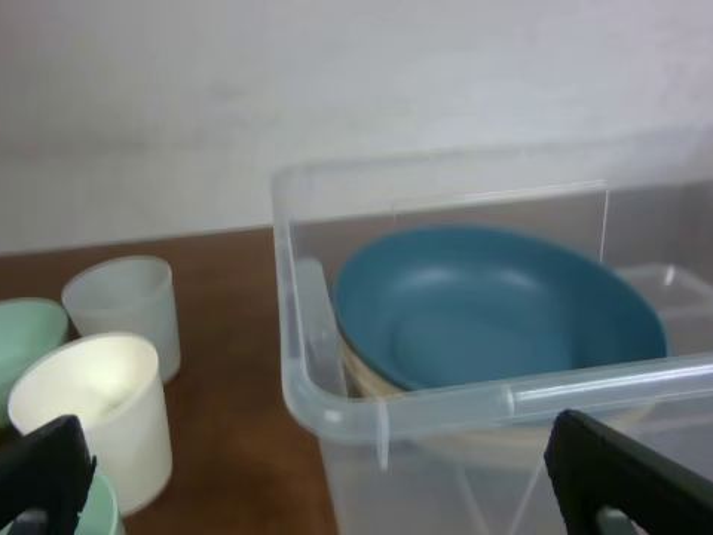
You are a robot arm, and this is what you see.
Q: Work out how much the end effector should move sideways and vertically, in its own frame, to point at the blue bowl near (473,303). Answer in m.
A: The gripper should go 0.117 metres right and 0.119 metres down.
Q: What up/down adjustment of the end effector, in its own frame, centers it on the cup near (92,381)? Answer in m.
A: In the gripper's frame, the vertical correction needed to align with the cup near (92,381) is 0.119 metres down.
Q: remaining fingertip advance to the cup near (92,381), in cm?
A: 16.2 centimetres or so.
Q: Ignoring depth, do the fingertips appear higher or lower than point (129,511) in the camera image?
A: The fingertips are higher in the camera image.
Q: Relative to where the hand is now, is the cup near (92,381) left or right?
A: Confirmed: left.
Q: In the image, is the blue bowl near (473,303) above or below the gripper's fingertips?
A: In the image, the blue bowl near (473,303) is above the gripper's fingertips.
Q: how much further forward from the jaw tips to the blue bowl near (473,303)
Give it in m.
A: About 0.257 metres, forward only.
